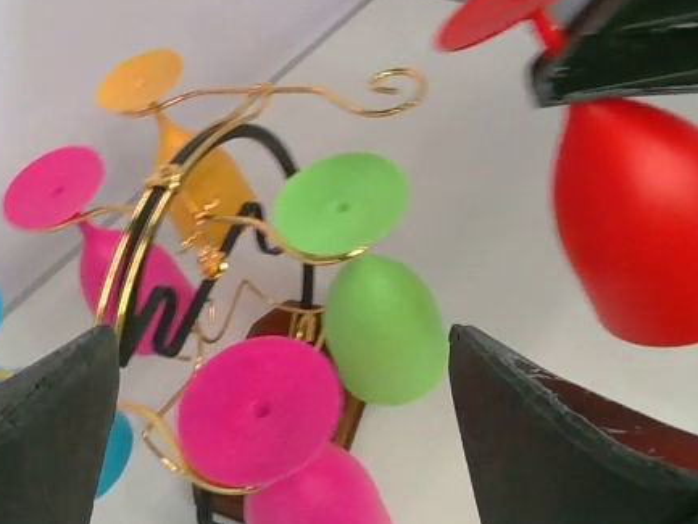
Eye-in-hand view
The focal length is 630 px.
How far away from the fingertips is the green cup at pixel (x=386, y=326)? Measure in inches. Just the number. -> 9.9
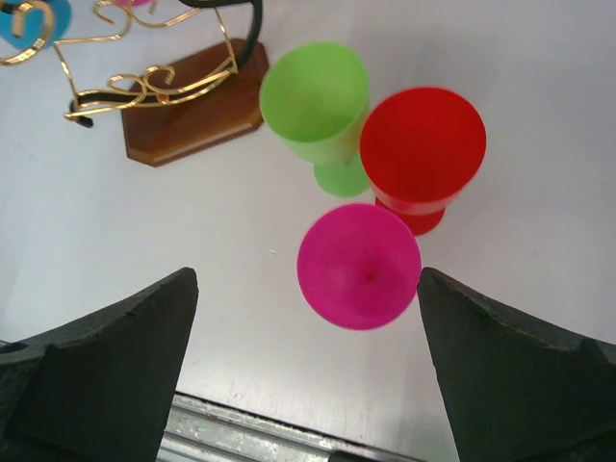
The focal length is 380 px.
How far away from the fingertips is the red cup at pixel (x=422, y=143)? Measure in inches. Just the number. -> 6.9
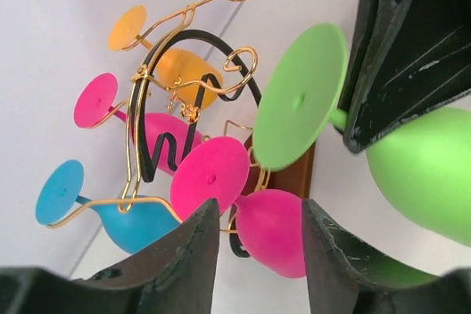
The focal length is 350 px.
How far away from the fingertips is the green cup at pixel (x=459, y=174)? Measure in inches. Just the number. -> 4.5
